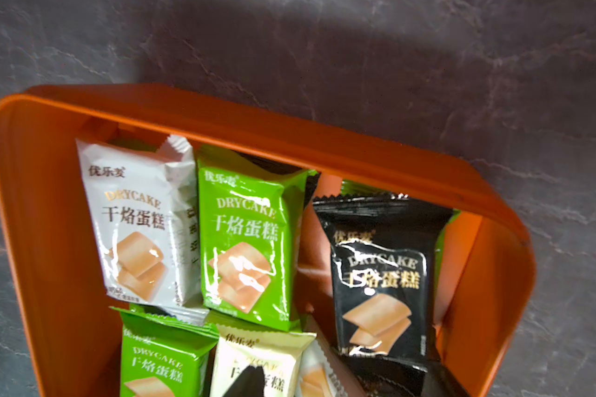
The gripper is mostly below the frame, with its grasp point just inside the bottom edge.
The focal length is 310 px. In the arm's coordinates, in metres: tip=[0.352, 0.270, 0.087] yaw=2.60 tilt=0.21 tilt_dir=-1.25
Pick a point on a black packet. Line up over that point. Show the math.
Black packet: at (381, 230)
Where the gripper would land: (358, 298)
Offset right in the image ≈ 0.008 m
Offset up in the image ≈ 0.029 m
Image right, in the arm's axes = (cos(yaw), sin(yaw)) = (cos(2.60), sin(2.60)) = (-0.857, 0.516)
Image up, in the arm's axes = (-sin(yaw), cos(yaw)) = (-0.516, -0.857)
Move = offset right × image right + offset up × image up = 0.008 × (-0.857, 0.516) + 0.029 × (-0.516, -0.857) = (-0.022, -0.021) m
Goal = tip + move = (0.352, 0.270) + (-0.022, -0.021) = (0.330, 0.249) m
Length of the move = √((-0.022)² + (-0.021)²) = 0.030 m
Lined up to begin with (within 0.02 m)? 0.030 ≥ 0.02, so no
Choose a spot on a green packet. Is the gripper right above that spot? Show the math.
Green packet: at (251, 201)
Where the gripper would land: (358, 298)
Offset right in the image ≈ -0.047 m
Offset up in the image ≈ 0.039 m
Image right, in the arm's axes = (cos(yaw), sin(yaw)) = (cos(2.60), sin(2.60)) = (-0.857, 0.516)
Image up, in the arm's axes = (-sin(yaw), cos(yaw)) = (-0.516, -0.857)
Move = offset right × image right + offset up × image up = -0.047 × (-0.857, 0.516) + 0.039 × (-0.516, -0.857) = (0.020, -0.058) m
Goal = tip + move = (0.352, 0.270) + (0.020, -0.058) = (0.372, 0.212) m
Length of the move = √(0.020² + (-0.058)²) = 0.061 m
Lined up (within 0.02 m)? 0.061 ≥ 0.02, so no
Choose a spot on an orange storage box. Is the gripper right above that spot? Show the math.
Orange storage box: at (71, 325)
Where the gripper would land: (358, 298)
Offset right in the image ≈ -0.142 m
Offset up in the image ≈ -0.025 m
Image right, in the arm's axes = (cos(yaw), sin(yaw)) = (cos(2.60), sin(2.60)) = (-0.857, 0.516)
Image up, in the arm's axes = (-sin(yaw), cos(yaw)) = (-0.516, -0.857)
Move = offset right × image right + offset up × image up = -0.142 × (-0.857, 0.516) + (-0.025) × (-0.516, -0.857) = (0.135, -0.052) m
Goal = tip + move = (0.352, 0.270) + (0.135, -0.052) = (0.487, 0.218) m
Length of the move = √(0.135² + (-0.052)²) = 0.145 m
Lined up (within 0.02 m)? 0.145 ≥ 0.02, so no
